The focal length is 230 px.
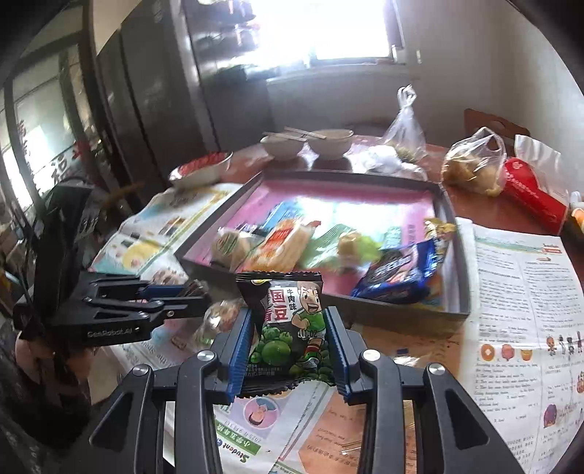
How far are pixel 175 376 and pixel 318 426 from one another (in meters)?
0.118

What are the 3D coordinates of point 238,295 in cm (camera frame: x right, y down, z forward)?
(-5.2, 4.1, 22.4)

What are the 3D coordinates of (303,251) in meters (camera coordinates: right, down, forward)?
(0.015, -0.004, 0.241)

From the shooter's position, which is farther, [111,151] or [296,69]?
[111,151]

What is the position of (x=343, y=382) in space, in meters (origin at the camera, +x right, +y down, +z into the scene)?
(0.019, 0.046, 0.070)

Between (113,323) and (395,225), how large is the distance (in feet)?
0.984

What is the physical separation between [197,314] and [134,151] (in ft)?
4.848

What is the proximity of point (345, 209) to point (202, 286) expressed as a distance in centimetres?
20.9

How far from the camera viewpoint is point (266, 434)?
0.413ft

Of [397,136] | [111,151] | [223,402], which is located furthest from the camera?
[111,151]

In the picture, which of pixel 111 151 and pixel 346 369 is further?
pixel 111 151

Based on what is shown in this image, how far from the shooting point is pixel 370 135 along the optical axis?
3.701ft

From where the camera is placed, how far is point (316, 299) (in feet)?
0.371

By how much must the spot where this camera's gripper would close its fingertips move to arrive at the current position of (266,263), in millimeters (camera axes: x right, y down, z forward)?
(-22, -29, 79)

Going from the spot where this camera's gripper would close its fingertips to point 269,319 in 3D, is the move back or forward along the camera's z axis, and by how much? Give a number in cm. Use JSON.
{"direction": "back", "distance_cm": 2.9}

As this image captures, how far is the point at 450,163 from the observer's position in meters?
0.326

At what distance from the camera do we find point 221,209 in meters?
0.309

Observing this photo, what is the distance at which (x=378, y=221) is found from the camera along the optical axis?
10.57 inches

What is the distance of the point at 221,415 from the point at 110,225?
75.17 inches

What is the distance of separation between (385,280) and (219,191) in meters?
0.391

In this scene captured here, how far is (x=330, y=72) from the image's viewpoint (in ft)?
3.146

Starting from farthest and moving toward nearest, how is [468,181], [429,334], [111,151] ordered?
[111,151] → [468,181] → [429,334]

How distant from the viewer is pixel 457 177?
32.2 cm

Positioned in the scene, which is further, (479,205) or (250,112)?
(250,112)

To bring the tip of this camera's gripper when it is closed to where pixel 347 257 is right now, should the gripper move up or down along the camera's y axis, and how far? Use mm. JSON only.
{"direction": "up", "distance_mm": 34}

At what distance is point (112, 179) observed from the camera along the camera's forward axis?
4.255ft

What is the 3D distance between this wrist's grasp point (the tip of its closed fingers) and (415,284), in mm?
89
